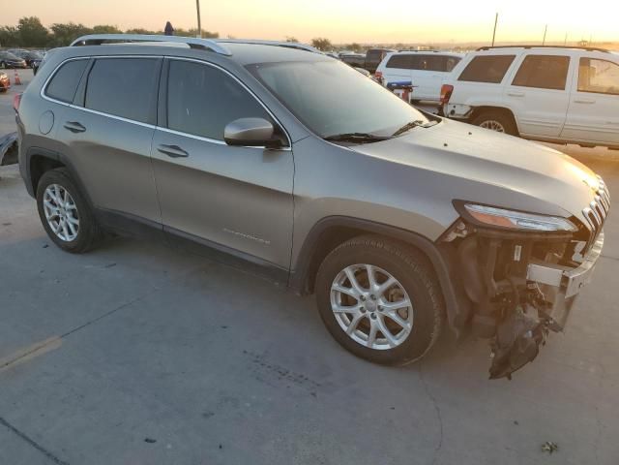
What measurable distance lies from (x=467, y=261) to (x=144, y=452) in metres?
1.84

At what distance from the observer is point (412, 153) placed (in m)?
2.99

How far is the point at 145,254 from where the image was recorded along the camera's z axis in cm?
462

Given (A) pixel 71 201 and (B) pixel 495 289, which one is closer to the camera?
(B) pixel 495 289

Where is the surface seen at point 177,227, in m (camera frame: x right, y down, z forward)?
(-0.96, -0.04, 3.72)

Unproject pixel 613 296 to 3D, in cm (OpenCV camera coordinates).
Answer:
(235, 50, 393)

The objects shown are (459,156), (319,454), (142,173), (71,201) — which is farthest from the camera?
(71,201)

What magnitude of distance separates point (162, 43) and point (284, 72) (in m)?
1.14

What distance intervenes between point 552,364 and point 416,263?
117 cm

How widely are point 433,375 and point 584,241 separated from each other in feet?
3.68

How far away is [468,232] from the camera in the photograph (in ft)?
8.48

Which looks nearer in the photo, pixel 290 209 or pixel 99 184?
pixel 290 209

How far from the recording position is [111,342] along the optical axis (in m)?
3.27

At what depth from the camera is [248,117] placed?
3178 millimetres

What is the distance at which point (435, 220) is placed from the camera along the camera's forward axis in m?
2.60

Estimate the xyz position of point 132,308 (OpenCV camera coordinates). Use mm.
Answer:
(-1280, 551, 3691)

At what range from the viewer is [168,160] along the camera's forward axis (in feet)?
11.6

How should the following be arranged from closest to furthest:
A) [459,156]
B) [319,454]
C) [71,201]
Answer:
1. [319,454]
2. [459,156]
3. [71,201]

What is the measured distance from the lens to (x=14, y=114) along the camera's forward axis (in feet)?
41.3

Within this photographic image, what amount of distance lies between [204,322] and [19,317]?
4.22ft

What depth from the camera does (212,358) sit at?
3127 millimetres

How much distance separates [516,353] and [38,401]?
2526 millimetres

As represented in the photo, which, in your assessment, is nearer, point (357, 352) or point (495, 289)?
point (495, 289)
